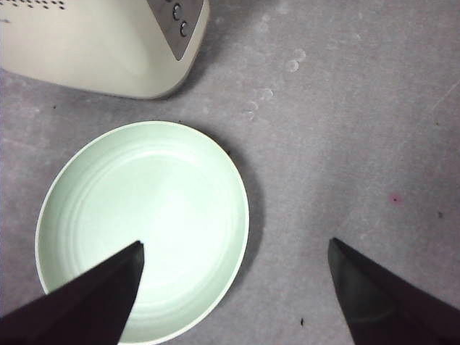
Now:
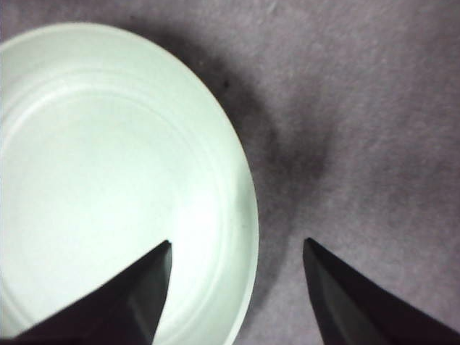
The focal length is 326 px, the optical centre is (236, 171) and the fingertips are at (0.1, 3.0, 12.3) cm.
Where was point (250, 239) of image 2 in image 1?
[244, 225]
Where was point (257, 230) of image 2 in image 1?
[248, 217]
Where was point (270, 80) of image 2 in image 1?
[251, 150]
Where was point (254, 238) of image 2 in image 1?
[246, 224]
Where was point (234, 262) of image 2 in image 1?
[235, 239]
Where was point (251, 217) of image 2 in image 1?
[245, 210]
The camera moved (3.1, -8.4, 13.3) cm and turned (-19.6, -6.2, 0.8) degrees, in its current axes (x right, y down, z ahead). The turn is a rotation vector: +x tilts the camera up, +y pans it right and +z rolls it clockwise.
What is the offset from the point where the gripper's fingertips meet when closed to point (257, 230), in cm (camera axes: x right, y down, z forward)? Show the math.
Same point in image 1: (248, 217)
Lens distortion: small
With the camera's turn undone = (248, 217) rotated by (19.6, 6.2, -0.8) degrees = (284, 104)
Disparity in y = 104 - 230 = -126 px
Pixels from centre = 104 - 171 = -67 px
Depth = (focal length * move down - pixels from centre * move ahead) / disparity = (326 * (-8.4) - (-67) * 13.3) / (-126) = (-2738.4 - (-891.1)) / (-126) = -1847.3 / (-126) = 14.7 cm
Right of the camera = (x - centre x) * depth / focal length = (257 - 236) * 14.7 / 326 = 0.9 cm
Down from the camera = (y - centre y) * depth / focal length = (230 - 171) * 14.7 / 326 = 2.7 cm
Offset = (right, down, depth) - fingertips = (0.9, 2.7, 14.7) - (0.1, 3.0, 12.3) = (0.8, -0.3, 2.4) cm
Between the fingers? no
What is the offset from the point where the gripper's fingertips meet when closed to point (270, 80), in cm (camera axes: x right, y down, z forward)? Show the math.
Same point in image 1: (251, 150)
Lens distortion: small
With the camera's turn undone = (251, 150) rotated by (19.6, 6.2, -0.8) degrees = (289, 29)
Disparity in y = 29 - 80 = -51 px
Pixels from centre = 29 - 171 = -142 px
Depth = (focal length * move down - pixels from centre * move ahead) / disparity = (326 * (-8.4) - (-142) * 13.3) / (-51) = (-2738.4 - (-1888.6)) / (-51) = -849.8 / (-51) = 16.7 cm
Right of the camera = (x - centre x) * depth / focal length = (270 - 236) * 16.7 / 326 = 1.7 cm
Down from the camera = (y - centre y) * depth / focal length = (80 - 171) * 16.7 / 326 = -4.7 cm
Offset = (right, down, depth) - fingertips = (1.7, -4.7, 16.7) - (0.1, 3.0, 12.3) = (1.6, -7.7, 4.4) cm
Between the fingers? no
